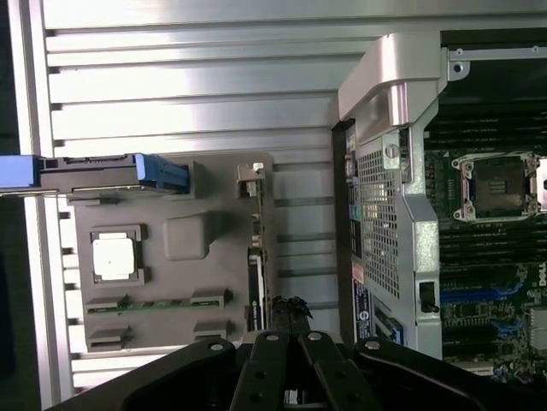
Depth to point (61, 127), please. About 369 mm
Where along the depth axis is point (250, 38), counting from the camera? About 371 mm
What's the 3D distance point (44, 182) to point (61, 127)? About 188 mm
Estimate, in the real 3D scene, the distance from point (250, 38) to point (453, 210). About 291 mm
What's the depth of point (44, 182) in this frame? About 218 mm
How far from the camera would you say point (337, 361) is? About 92 mm
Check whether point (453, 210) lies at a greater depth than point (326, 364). Yes
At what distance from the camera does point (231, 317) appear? About 375 mm
